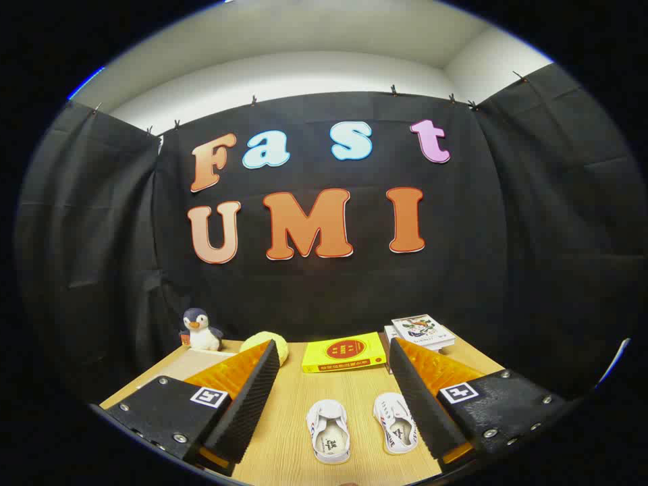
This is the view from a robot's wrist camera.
Query: Does the spot at (329, 359) lie beyond 100 centimeters of the camera?
Result: nope
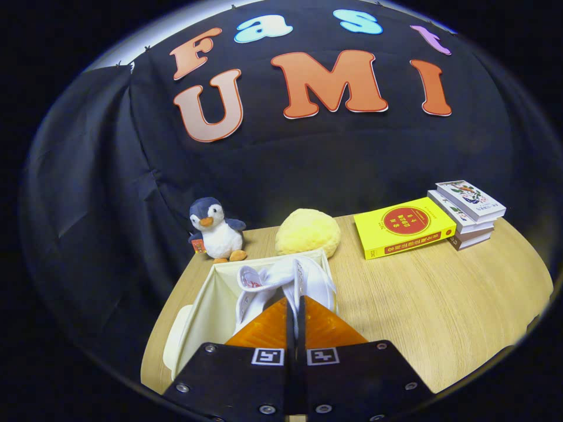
Query: Does the yellow book at (403, 225) lie beyond 19 centimeters of the camera?
Result: yep
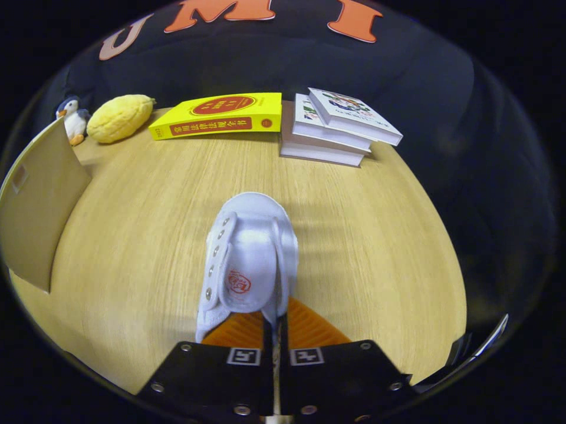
Query: Does the yellow book at (221, 115) lie beyond 50 centimeters of the camera?
Result: nope
